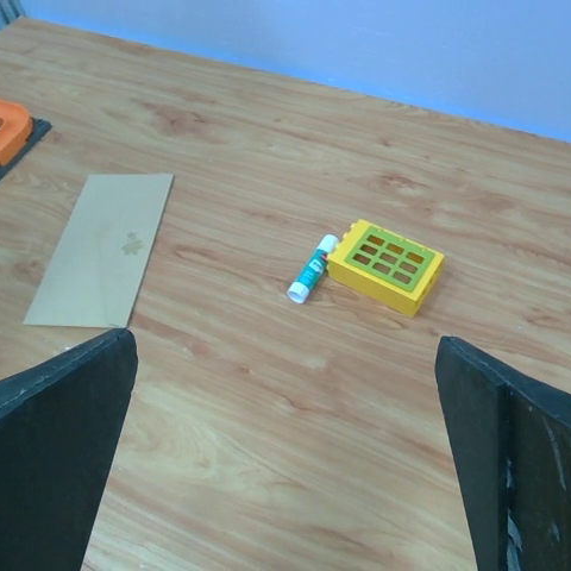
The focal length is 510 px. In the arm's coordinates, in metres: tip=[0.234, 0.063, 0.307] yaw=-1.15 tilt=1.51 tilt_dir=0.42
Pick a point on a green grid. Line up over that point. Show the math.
Green grid: at (374, 255)
Spot straight below the gripper: (309, 537)
Gap right in the image ≈ 0.066 m
Gap up in the image ≈ 0.248 m
Image right, in the arm's axes = (cos(yaw), sin(yaw)) = (cos(-1.15), sin(-1.15)) = (0.408, -0.913)
Image up, in the arm's axes = (-sin(yaw), cos(yaw)) = (0.913, 0.408)
Move = gap right × image right + gap up × image up = 0.066 × (0.408, -0.913) + 0.248 × (0.913, 0.408) = (0.253, 0.041) m
Goal = tip + move = (0.234, 0.063) + (0.253, 0.041) = (0.487, 0.104) m
Length of the move = √(0.253² + 0.041²) = 0.256 m
Already lined up (within 0.02 m)? 0.256 ≥ 0.02, so no
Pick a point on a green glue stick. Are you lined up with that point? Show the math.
Green glue stick: at (303, 284)
Spot straight below the gripper: (309, 537)
Gap right in the image ≈ -0.004 m
Gap up in the image ≈ 0.224 m
Image right, in the arm's axes = (cos(yaw), sin(yaw)) = (cos(-1.15), sin(-1.15)) = (0.408, -0.913)
Image up, in the arm's axes = (-sin(yaw), cos(yaw)) = (0.913, 0.408)
Move = gap right × image right + gap up × image up = -0.004 × (0.408, -0.913) + 0.224 × (0.913, 0.408) = (0.203, 0.095) m
Goal = tip + move = (0.234, 0.063) + (0.203, 0.095) = (0.437, 0.158) m
Length of the move = √(0.203² + 0.095²) = 0.224 m
Lined up (within 0.02 m)? 0.224 ≥ 0.02, so no
